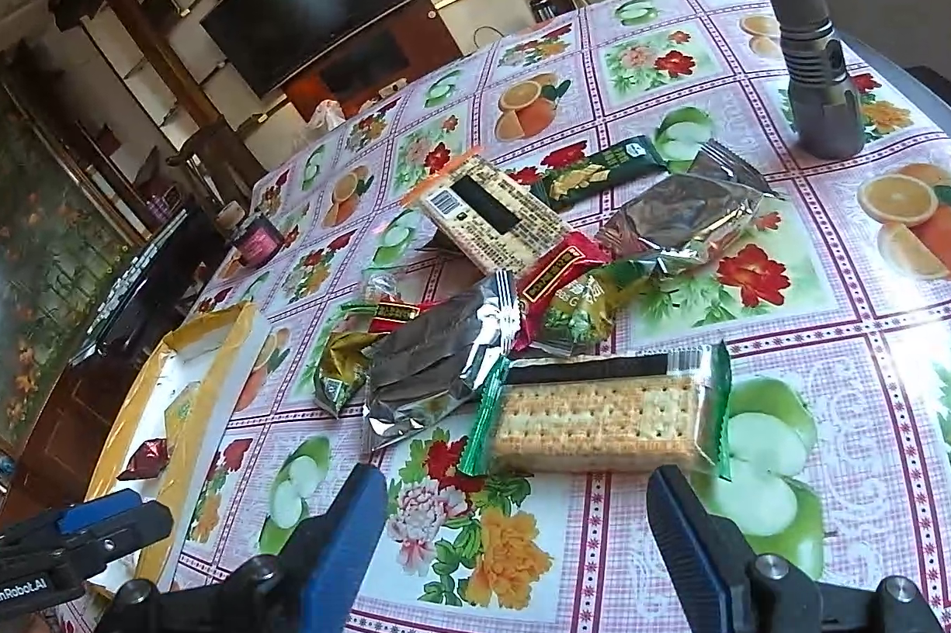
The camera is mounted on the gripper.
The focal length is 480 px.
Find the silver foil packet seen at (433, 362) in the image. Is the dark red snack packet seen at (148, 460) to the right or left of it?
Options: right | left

left

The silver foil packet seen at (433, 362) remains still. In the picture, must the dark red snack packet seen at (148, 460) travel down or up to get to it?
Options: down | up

up

